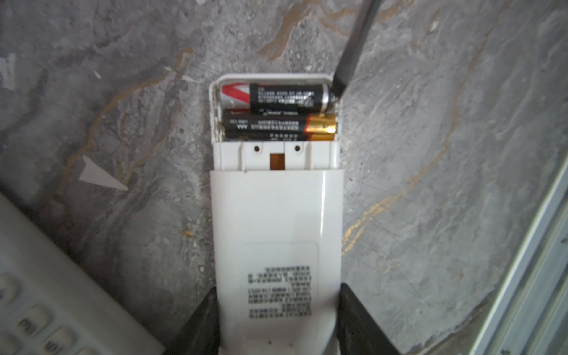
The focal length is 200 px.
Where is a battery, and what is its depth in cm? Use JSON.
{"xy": [269, 99], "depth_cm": 7.7}
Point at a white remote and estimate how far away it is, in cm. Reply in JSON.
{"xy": [60, 316], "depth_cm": 6.8}
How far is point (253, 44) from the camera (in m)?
0.085
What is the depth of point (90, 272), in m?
0.088
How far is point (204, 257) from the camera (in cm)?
9.4
